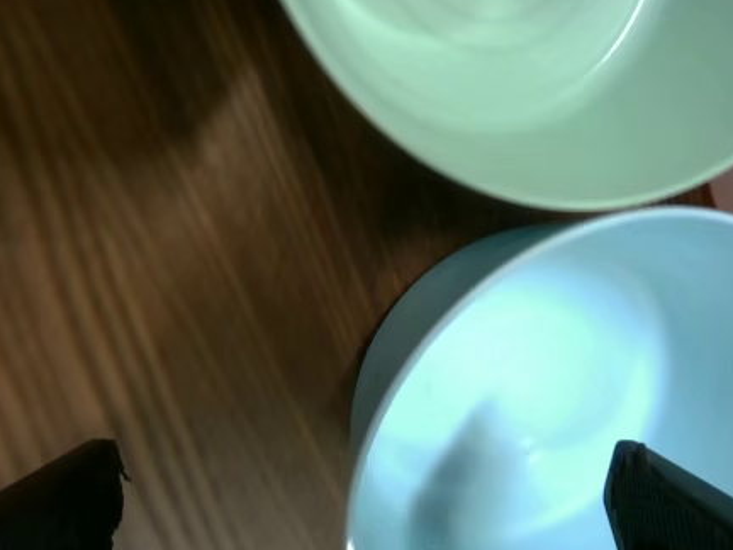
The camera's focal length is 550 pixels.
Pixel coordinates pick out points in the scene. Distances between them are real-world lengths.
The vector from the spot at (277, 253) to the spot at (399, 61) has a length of 2 in.
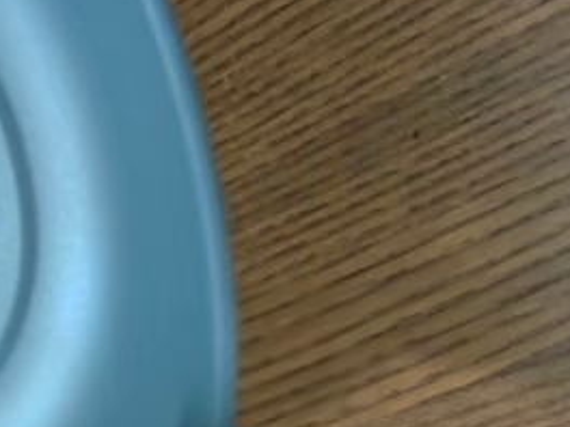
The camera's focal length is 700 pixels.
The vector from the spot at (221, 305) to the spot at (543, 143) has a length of 2 in.
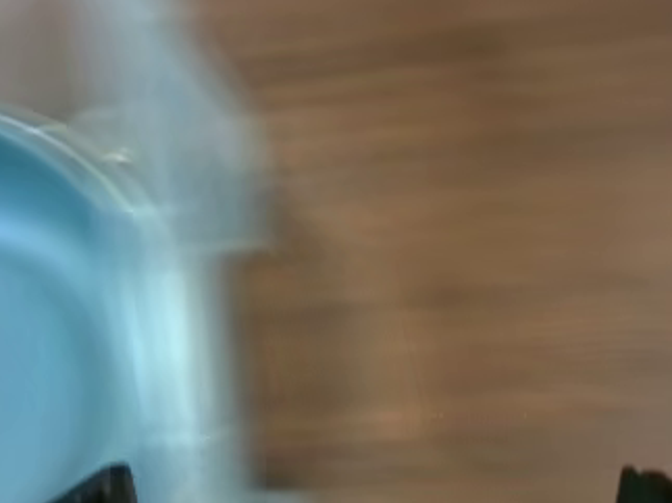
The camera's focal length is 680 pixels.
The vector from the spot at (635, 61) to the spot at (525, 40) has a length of 2 in.
